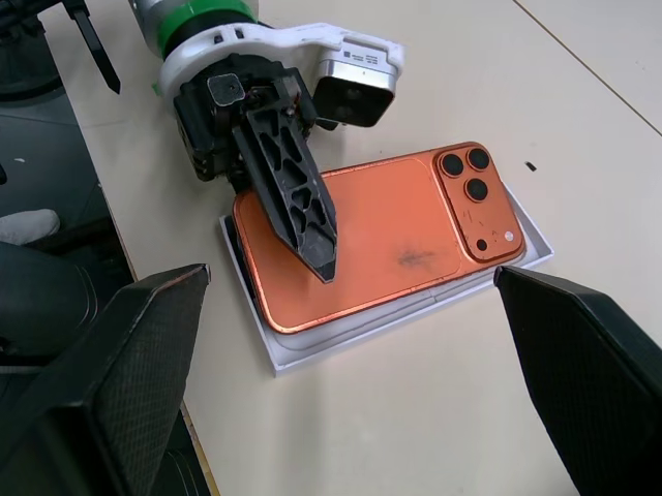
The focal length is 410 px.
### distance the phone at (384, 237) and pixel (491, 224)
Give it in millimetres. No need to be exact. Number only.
71

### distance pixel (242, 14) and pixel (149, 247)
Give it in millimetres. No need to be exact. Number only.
135

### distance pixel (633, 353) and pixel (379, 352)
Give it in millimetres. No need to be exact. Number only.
164

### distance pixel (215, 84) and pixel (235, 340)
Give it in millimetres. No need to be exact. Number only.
127

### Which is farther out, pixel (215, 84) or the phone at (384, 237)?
phone at (384, 237)

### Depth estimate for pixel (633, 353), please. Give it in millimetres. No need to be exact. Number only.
61

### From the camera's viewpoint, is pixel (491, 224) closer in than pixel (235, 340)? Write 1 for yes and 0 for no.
0

